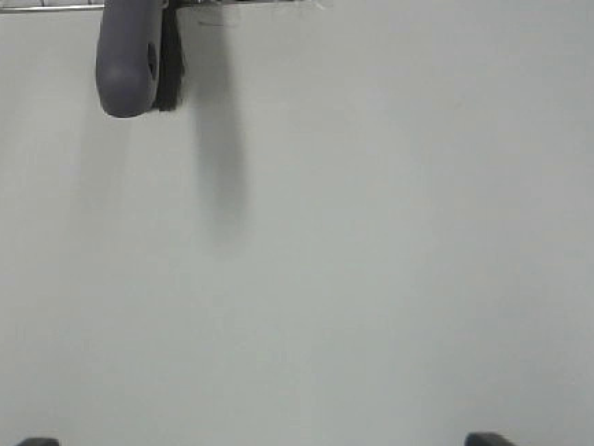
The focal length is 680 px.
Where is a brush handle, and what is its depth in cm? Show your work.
Pixel: (129, 40)
Endpoints: (98, 54), (158, 60)
Size in pixels = sqrt((158 - 98)**2 + (60 - 54)**2) = 60 px
True size ~ 3.0 cm
Distance from the camera = focal length * true size / size in pixels = 680 * 3.0 / 60 = 34.0 cm
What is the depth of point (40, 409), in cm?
38.0
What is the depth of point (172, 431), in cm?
37.2
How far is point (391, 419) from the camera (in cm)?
37.3
